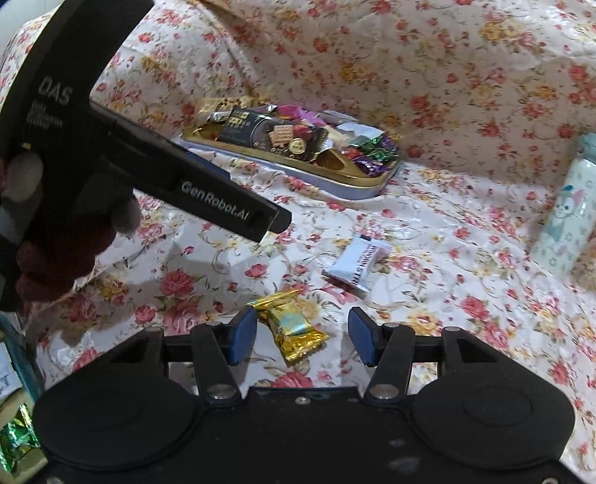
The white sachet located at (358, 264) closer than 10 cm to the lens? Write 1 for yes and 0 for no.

0

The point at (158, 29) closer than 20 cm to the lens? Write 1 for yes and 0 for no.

0

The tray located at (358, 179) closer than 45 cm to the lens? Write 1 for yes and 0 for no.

1

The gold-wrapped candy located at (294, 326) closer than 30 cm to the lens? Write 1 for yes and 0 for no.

1

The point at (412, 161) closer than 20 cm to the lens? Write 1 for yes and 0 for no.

0

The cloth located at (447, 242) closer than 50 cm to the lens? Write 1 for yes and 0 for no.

1

